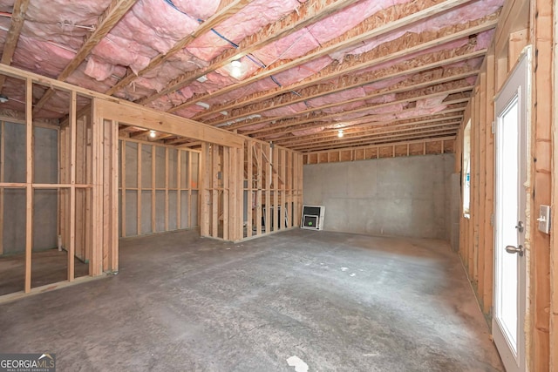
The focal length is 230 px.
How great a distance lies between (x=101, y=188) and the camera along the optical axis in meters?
3.45

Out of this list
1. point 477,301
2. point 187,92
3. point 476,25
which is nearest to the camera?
point 476,25

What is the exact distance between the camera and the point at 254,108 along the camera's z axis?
420cm

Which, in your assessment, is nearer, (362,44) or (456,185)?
(362,44)

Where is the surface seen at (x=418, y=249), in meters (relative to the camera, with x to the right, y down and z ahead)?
(3.16, 1.44, 5.15)

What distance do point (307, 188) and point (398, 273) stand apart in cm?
503

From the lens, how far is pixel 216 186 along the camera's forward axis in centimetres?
605

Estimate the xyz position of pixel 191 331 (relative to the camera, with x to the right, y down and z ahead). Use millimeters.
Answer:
(-795, 1322, 2070)

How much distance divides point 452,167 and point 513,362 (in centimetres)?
582

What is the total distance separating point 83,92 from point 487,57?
16.8ft

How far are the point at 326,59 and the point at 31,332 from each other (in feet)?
13.3

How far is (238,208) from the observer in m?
5.79

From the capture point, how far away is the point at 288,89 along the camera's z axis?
3.30 m

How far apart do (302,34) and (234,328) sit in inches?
115

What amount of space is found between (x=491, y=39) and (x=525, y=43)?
71 cm

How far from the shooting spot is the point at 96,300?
8.71 feet

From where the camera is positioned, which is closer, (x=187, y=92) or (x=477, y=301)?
(x=477, y=301)

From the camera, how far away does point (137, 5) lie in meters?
1.95

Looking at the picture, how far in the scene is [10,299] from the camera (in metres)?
2.61

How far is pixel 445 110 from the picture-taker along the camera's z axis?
415 centimetres

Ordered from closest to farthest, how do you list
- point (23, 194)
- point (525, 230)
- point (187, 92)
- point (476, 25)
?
1. point (525, 230)
2. point (476, 25)
3. point (187, 92)
4. point (23, 194)

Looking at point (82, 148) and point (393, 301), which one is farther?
point (82, 148)

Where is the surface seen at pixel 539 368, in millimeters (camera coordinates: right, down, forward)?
(1324, 931, 1160)
